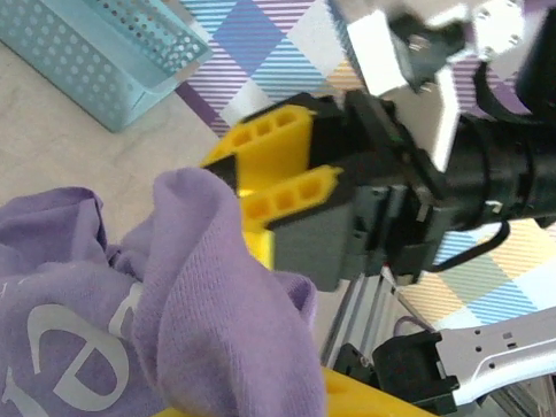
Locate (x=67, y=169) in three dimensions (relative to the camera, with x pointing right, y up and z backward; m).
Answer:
(-0.219, 0.040, -0.471)

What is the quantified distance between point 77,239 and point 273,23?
46.4 cm

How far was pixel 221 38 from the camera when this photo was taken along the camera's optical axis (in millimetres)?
721

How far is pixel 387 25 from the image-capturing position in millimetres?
151

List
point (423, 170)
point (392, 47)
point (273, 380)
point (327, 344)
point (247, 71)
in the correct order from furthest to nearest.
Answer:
point (247, 71)
point (327, 344)
point (423, 170)
point (392, 47)
point (273, 380)

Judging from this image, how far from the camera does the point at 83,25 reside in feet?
2.07

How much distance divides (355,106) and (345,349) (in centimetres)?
44.0

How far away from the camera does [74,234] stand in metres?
0.38

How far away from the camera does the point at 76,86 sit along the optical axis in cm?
51.9

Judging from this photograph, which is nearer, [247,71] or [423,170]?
[423,170]

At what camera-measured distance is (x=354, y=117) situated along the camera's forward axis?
21.4cm

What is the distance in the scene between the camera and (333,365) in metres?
0.56

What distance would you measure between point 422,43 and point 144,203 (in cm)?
41.5

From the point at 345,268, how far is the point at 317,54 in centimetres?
54.2

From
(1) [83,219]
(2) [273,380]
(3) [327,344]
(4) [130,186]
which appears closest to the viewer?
(2) [273,380]

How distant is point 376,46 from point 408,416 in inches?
4.84

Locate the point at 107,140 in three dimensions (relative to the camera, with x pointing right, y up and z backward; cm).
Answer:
(-20.1, 8.0, -53.5)

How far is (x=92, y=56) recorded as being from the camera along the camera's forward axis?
49.0cm

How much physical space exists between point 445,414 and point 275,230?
0.34 meters

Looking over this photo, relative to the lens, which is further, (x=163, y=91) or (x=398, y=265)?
(x=163, y=91)

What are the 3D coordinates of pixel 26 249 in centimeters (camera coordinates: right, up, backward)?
(-19.9, -3.3, -35.7)

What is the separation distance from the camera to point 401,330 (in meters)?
0.72
